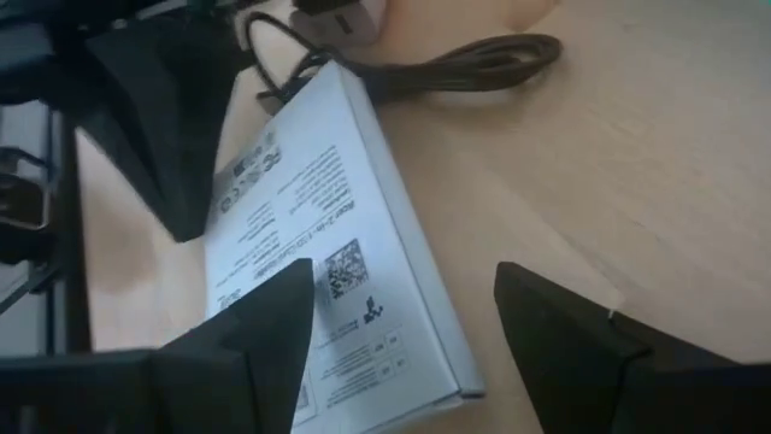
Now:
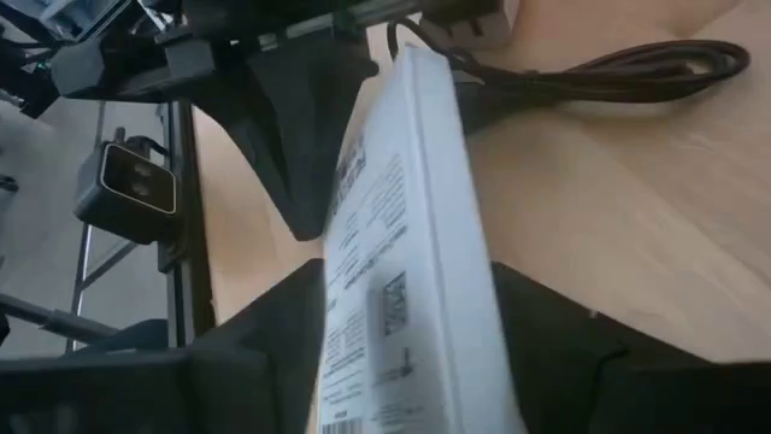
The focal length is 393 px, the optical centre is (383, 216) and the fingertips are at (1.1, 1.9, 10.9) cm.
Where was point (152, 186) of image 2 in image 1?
[14, 200]
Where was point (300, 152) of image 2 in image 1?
[167, 144]
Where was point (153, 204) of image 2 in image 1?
[16, 219]
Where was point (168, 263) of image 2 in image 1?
[39, 283]
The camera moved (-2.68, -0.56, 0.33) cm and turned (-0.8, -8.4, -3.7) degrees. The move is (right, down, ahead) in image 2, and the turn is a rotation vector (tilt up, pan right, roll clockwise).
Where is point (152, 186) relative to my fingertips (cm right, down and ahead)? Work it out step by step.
Match in image 1: (14, 200)
Lens distortion: small
Without the rotation = (14, 200) rotated by (0.8, 8.4, 3.7) degrees = (111, 177)
Disparity in x = 111 - 152 = -41 px
Pixels from centre = 111 - 383 = -272 px
Depth = (focal length * move right - pixels from centre * move ahead) / disparity = (393 * (-2.68) - (-272) * 0.33) / (-41) = (-1053.24 - (-89.76)) / (-41) = -963.48 / (-41) = 23.5 cm
Right of the camera = (x - centre x) * depth / focal length = (152 - 383) * 23.5 / 393 = -13.8 cm
Down from the camera = (y - centre y) * depth / focal length = (186 - 216) * 23.5 / 393 = -1.8 cm
From the fingertips = (right, down, depth) - fingertips = (-13.8, -1.8, 23.5) - (1.1, 1.9, 10.9) = (-14.9, -3.7, 12.6) cm
Between the fingers? no
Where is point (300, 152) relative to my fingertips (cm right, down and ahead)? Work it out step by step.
Match in image 1: (167, 144)
Lens distortion: small
Without the rotation = (167, 144) rotated by (0.8, 8.4, 3.7) degrees = (241, 132)
Disparity in x = 241 - 300 = -59 px
Pixels from centre = 241 - 383 = -142 px
Depth = (focal length * move right - pixels from centre * move ahead) / disparity = (393 * (-2.68) - (-142) * 0.33) / (-59) = (-1053.24 - (-46.86)) / (-59) = -1006.38 / (-59) = 17.1 cm
Right of the camera = (x - centre x) * depth / focal length = (300 - 383) * 17.1 / 393 = -3.6 cm
Down from the camera = (y - centre y) * depth / focal length = (152 - 216) * 17.1 / 393 = -2.8 cm
From the fingertips = (right, down, depth) - fingertips = (-3.6, -2.8, 17.1) - (1.1, 1.9, 10.9) = (-4.7, -4.7, 6.2) cm
Between the fingers? no
